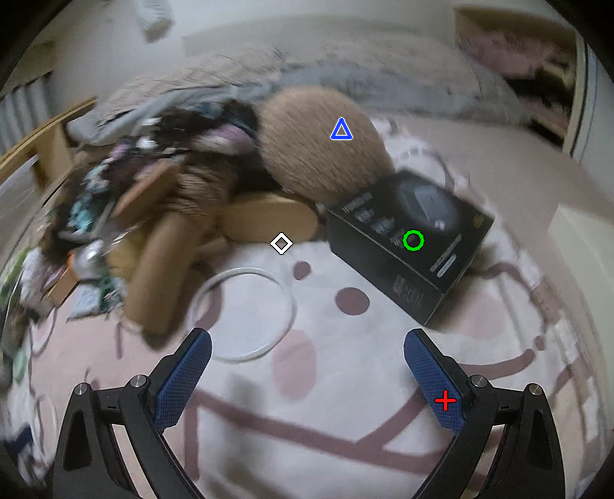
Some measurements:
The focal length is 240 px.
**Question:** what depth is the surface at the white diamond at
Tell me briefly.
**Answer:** Somewhere near 21.7 cm.

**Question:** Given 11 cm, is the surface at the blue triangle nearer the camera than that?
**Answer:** No

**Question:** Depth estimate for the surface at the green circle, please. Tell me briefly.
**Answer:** 14.0 cm.

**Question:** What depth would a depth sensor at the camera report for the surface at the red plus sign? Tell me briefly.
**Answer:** Around 6.6 cm.

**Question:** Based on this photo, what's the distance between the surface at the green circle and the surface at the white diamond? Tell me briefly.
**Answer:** 11.9 cm or so.

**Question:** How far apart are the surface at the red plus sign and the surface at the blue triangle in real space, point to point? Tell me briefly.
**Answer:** I get 19.6 cm.

